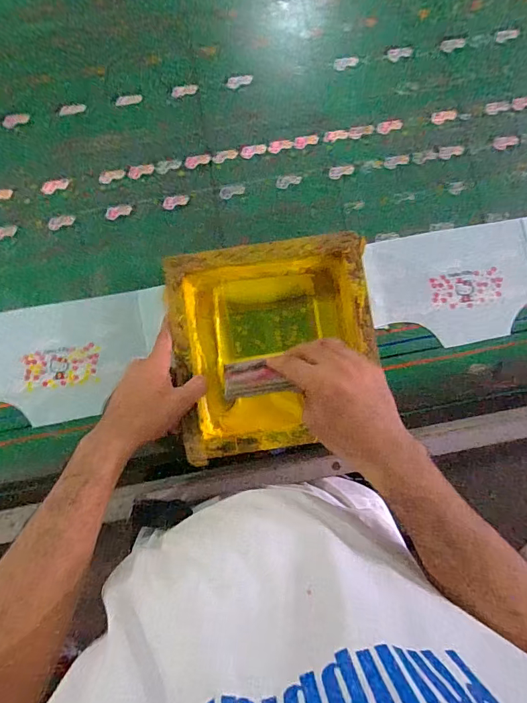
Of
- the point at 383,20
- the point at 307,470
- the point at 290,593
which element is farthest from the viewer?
the point at 383,20

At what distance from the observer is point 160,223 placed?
21.07 inches

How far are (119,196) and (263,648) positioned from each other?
0.527 meters

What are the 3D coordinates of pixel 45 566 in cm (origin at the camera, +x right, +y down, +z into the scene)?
(-18.9, 18.7, 34.7)

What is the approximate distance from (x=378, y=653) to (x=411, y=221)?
487mm

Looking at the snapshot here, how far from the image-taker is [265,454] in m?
0.520

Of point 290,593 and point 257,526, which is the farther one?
point 257,526

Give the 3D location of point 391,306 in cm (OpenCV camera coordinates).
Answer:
(16.9, -5.9, 52.4)

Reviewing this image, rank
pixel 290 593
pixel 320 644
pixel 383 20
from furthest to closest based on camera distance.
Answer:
pixel 383 20
pixel 290 593
pixel 320 644

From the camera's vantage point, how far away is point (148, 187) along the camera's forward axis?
0.539 metres

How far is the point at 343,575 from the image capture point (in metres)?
0.286

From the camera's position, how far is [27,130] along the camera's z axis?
55.3 cm

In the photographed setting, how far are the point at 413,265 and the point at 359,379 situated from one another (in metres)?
0.248

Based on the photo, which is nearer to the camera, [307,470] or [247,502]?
[247,502]

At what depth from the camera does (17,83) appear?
0.561 meters

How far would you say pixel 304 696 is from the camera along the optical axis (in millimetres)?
203

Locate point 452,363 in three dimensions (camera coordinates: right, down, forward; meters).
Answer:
(0.245, 0.015, 0.516)

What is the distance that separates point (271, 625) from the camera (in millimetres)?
249

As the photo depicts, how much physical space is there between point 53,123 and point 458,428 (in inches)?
27.20

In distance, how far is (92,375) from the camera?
1.674 ft

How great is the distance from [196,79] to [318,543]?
599mm

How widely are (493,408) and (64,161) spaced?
0.669 metres

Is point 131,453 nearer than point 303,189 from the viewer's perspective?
Yes
